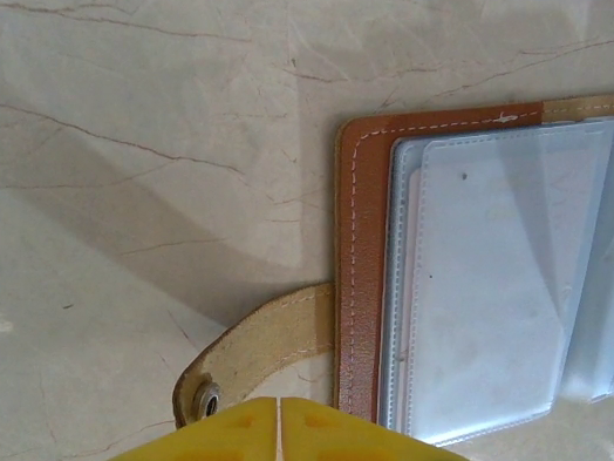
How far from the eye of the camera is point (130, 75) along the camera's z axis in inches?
3.52

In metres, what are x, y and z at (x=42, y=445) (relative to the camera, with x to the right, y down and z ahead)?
(-0.065, 0.053, 0.106)

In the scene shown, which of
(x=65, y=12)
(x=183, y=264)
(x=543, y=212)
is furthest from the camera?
(x=543, y=212)

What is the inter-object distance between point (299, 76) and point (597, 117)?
0.293ft

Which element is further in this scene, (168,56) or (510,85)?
(510,85)

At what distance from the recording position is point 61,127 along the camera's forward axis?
0.287 ft

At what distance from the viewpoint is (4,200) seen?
0.09 meters

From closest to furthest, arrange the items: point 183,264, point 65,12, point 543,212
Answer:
1. point 65,12
2. point 183,264
3. point 543,212

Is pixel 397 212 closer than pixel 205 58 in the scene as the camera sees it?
No

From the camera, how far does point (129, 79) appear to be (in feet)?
0.29

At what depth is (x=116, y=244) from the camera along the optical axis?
9.8 centimetres

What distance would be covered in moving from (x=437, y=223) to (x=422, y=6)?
0.05 metres

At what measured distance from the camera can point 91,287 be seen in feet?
0.33

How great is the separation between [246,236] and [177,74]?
3.9cm

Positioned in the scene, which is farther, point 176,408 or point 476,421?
point 476,421

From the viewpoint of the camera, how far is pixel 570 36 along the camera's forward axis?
0.411ft

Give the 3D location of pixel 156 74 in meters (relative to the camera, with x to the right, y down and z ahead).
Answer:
(-0.030, -0.031, 0.091)

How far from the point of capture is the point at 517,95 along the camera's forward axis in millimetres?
125

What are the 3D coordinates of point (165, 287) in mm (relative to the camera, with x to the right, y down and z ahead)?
(-33, 13, 106)

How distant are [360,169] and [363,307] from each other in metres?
0.04

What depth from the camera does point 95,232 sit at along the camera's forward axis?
96mm

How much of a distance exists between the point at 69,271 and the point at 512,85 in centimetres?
11.8

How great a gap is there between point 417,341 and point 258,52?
0.09 meters
